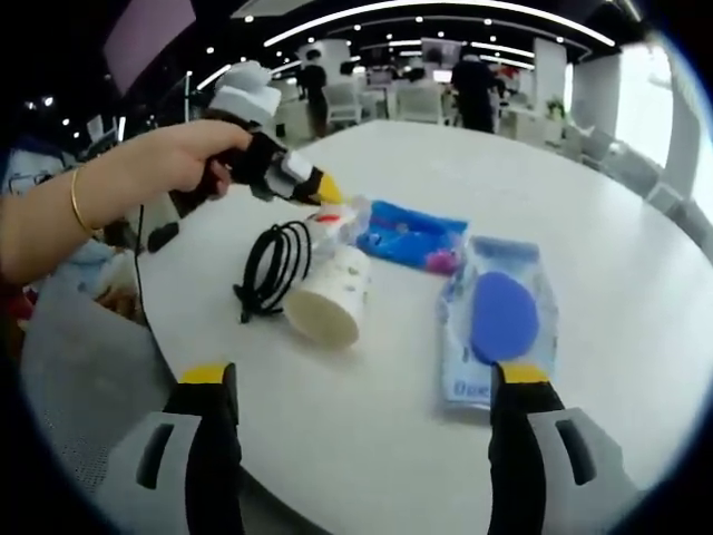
Is there a blue packet in view? (yes/no)
yes

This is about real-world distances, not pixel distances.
Now find how far the spot at pixel (266, 114) is from the spot at pixel (313, 357). A rough figure will do.
Around 0.23 m.

hey which is further back, the spot at pixel (398, 143) or the spot at pixel (377, 109)
I think the spot at pixel (377, 109).

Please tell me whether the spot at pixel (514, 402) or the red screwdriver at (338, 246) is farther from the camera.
I can't find the red screwdriver in this picture.

What's the range from the camera to the paper cup? A rough figure will do.
About 0.17 m from the camera.

